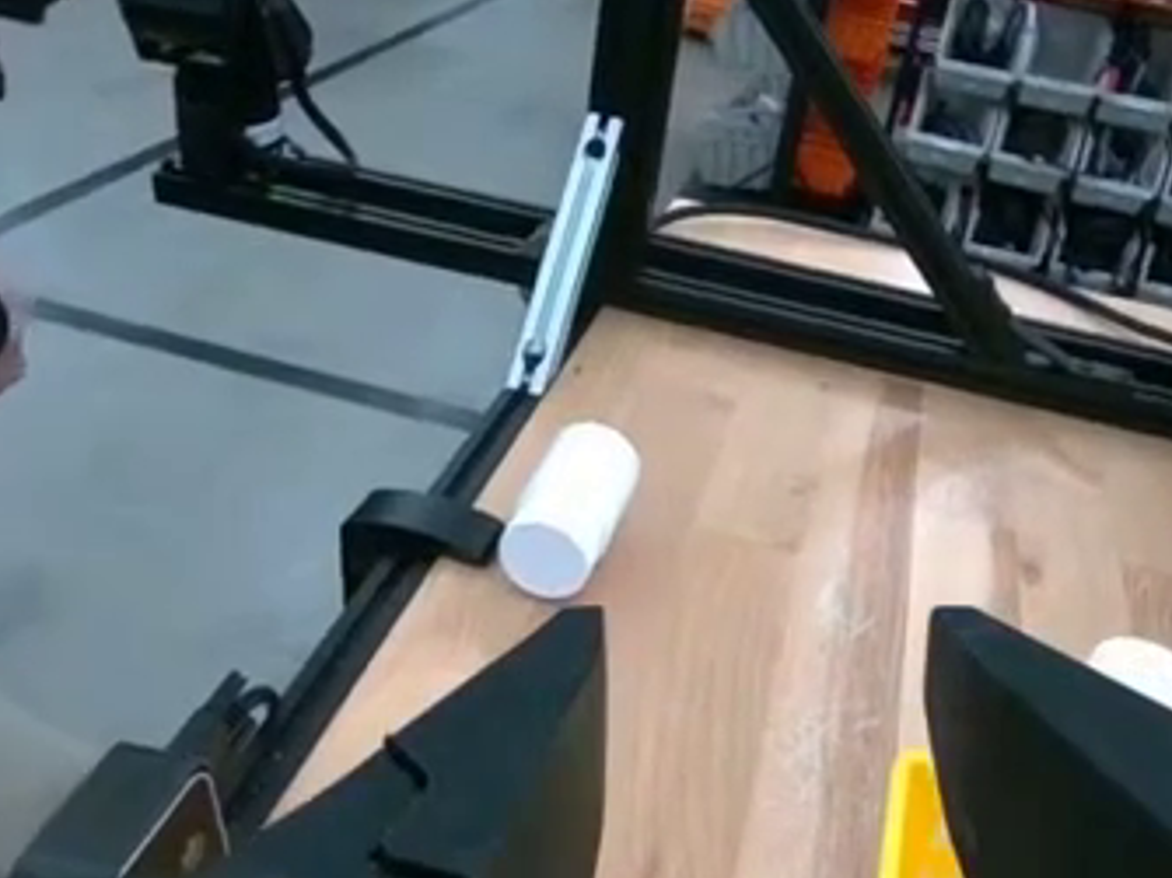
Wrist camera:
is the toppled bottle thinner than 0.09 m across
Yes
